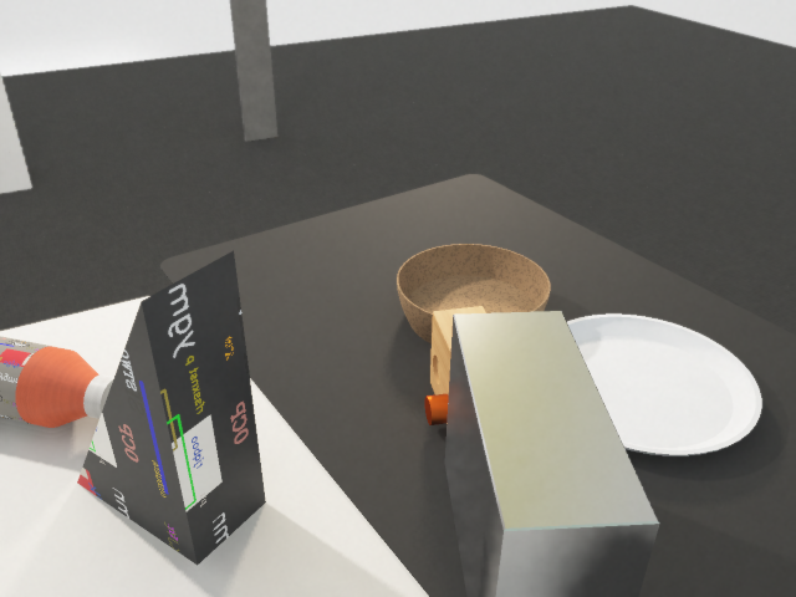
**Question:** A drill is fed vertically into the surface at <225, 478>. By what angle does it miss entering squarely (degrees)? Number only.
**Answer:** 90

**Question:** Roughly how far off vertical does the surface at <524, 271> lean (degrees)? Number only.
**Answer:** 12

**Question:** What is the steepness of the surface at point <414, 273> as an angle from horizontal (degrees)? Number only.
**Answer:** 77

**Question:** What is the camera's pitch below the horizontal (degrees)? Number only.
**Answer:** 32

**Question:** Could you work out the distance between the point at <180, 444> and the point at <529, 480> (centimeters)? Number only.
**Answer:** 18.2

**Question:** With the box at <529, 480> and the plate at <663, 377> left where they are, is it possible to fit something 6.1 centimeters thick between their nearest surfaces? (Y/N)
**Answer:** N

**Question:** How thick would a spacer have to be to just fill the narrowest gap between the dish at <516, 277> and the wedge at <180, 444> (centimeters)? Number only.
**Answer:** 19.4

